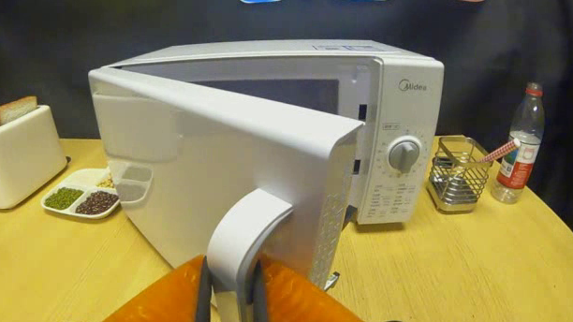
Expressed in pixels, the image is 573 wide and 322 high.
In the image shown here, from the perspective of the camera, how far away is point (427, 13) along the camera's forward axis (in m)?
0.547

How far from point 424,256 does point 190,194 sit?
1.003 feet

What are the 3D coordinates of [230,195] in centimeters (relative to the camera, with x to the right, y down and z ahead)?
(-2.9, 2.1, 15.7)

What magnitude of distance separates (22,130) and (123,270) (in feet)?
1.200

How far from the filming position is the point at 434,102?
0.293 metres

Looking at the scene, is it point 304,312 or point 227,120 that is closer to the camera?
point 304,312

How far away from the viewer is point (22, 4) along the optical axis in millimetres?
508

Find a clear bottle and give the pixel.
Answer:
(521,146)

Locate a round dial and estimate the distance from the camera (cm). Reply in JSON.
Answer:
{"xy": [404, 153], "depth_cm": 32.1}

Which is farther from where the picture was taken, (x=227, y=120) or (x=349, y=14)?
(x=349, y=14)

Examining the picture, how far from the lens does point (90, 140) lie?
2.293ft

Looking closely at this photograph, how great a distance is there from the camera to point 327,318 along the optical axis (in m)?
0.093

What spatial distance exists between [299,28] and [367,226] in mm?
472

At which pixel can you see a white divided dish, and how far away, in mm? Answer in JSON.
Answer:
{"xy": [81, 193], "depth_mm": 455}

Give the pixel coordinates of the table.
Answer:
(465, 294)

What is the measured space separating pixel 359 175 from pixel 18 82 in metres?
0.958

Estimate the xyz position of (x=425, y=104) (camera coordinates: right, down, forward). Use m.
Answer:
(0.148, -0.064, 0.294)

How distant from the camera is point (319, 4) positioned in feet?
1.860

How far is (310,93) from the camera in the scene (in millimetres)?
311

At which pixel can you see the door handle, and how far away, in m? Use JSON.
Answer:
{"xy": [242, 247], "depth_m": 0.120}

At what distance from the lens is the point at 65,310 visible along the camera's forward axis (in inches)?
9.39

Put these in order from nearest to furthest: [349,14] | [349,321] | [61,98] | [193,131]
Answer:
[349,321] < [193,131] < [349,14] < [61,98]

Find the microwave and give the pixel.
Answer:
(362, 116)
